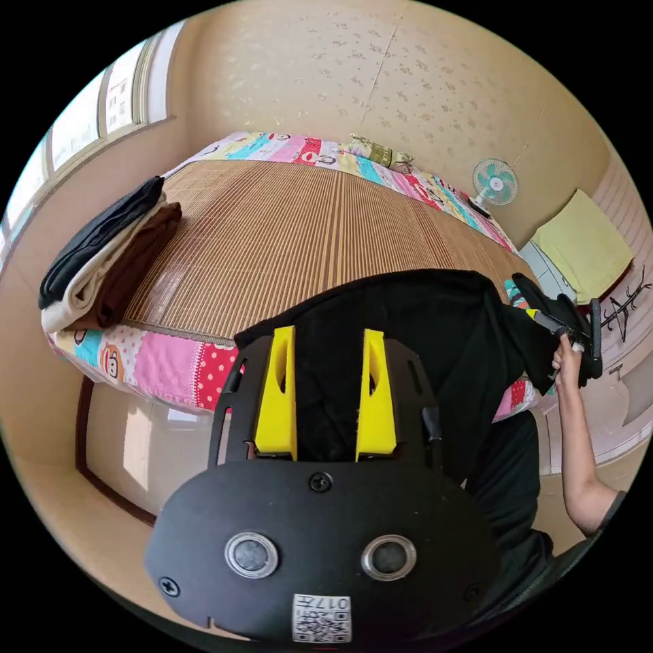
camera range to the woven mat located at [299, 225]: 15.7 inches.
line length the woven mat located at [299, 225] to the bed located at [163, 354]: 14.8 inches.
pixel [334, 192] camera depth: 20.3 inches.
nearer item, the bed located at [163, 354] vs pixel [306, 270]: The bed located at [163, 354].
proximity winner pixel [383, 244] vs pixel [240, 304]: Pixel [240, 304].
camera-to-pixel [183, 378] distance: 8.7 inches.
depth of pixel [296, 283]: 12.8 inches.
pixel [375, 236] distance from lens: 17.3 inches.
